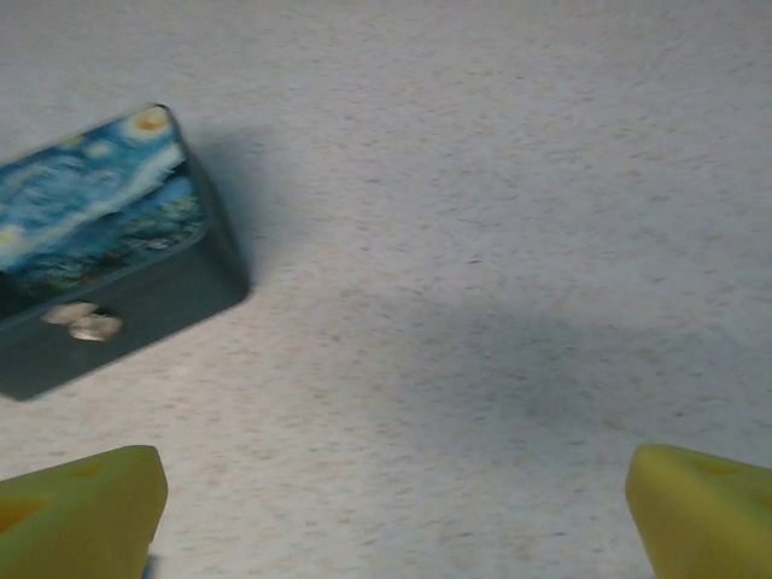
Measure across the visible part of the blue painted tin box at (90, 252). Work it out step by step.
Physical size ~ 14.1 cm
Opposite edges: (44, 150), (134, 350)
Size in pixels = sqrt((134 - 44)**2 + (350 - 150)**2) = 219 px
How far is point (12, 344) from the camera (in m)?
0.253
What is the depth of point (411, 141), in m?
0.370
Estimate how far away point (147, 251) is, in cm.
25.1
